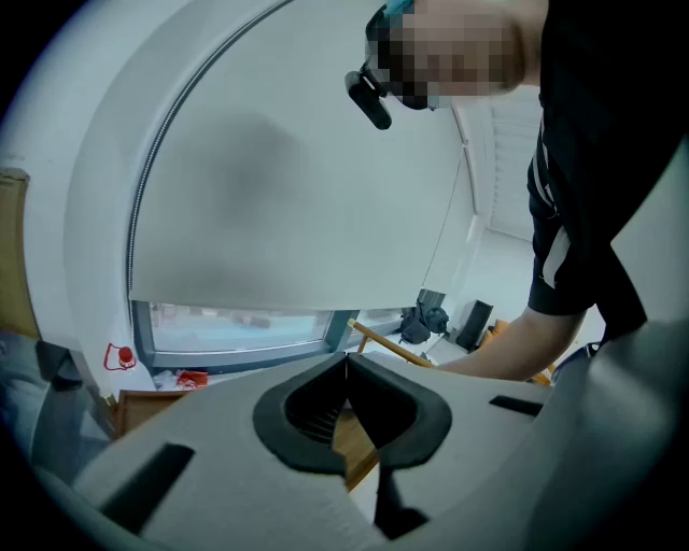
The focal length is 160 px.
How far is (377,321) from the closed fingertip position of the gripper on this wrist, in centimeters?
151.7

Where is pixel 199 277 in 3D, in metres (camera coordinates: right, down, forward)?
(-0.366, 0.009, 0.330)

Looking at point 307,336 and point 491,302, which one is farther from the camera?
point 491,302

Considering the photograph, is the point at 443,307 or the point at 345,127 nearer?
the point at 345,127

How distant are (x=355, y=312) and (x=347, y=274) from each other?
0.314 m

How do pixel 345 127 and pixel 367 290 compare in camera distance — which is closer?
pixel 345 127

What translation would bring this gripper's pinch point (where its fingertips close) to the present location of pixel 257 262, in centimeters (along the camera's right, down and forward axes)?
(-25.3, -8.6, 31.5)

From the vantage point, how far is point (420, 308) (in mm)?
1558

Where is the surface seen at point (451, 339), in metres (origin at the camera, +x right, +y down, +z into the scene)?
(2.319, 1.435, 3.016)

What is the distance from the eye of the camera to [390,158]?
63.6 centimetres

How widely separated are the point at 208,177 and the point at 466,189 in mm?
2578

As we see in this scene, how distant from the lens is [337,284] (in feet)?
2.188

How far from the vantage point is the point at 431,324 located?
1.977 meters

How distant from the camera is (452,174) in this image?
4.024 feet

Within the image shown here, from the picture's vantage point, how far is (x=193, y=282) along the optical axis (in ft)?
1.056

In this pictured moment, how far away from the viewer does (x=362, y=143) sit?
516 millimetres

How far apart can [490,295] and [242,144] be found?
4319mm

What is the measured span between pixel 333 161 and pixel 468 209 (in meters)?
2.569

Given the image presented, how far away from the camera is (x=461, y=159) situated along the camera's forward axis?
1324mm

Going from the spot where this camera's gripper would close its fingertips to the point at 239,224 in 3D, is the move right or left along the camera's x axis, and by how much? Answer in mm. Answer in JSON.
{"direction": "left", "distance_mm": 276}

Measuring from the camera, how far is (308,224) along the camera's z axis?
494 mm

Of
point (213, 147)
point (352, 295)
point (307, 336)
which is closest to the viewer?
point (213, 147)

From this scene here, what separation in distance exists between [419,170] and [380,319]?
4.283 feet

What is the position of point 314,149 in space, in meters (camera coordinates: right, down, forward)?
(-0.090, -0.379, 0.418)

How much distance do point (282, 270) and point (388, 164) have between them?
640 millimetres

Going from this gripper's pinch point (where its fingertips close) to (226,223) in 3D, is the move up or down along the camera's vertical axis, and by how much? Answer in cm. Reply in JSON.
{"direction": "up", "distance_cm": 17.8}

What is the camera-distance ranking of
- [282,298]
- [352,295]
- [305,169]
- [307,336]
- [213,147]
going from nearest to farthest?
[213,147] → [305,169] → [282,298] → [352,295] → [307,336]
